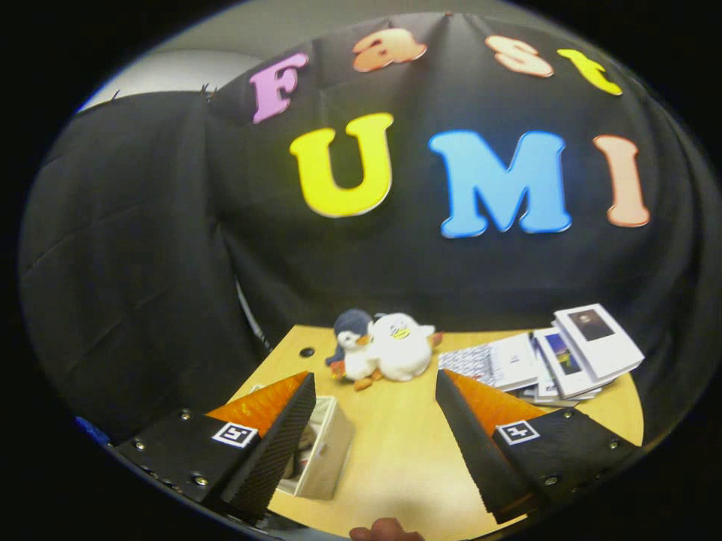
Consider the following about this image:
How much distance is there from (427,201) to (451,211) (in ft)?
0.214

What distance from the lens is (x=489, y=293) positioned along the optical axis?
1.968 feet

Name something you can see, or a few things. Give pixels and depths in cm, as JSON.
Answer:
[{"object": "storage box", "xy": [325, 454], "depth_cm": 31.0}, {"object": "wooden table", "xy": [399, 450], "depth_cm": 37.4}]

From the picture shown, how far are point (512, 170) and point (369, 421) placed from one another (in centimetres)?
74.0

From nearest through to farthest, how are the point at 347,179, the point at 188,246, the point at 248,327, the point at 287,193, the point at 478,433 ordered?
the point at 478,433 → the point at 347,179 → the point at 287,193 → the point at 188,246 → the point at 248,327

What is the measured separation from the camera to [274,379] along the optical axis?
65.8 centimetres

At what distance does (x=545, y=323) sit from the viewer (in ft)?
1.820

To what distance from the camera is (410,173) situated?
0.556m

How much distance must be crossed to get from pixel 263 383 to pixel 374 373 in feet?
1.142

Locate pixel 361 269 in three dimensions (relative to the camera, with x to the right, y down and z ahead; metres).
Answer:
(0.001, -0.004, 0.743)

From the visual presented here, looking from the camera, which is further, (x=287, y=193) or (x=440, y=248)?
(x=287, y=193)

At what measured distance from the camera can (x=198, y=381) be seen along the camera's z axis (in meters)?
0.781

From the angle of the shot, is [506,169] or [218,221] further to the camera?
[218,221]

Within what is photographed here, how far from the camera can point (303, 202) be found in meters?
0.727

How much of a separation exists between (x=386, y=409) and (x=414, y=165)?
2.226 ft

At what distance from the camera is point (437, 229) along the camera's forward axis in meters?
0.593

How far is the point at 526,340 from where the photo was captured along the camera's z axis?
48.4 cm

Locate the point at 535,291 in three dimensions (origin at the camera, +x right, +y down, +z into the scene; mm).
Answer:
(461, 58, 534)
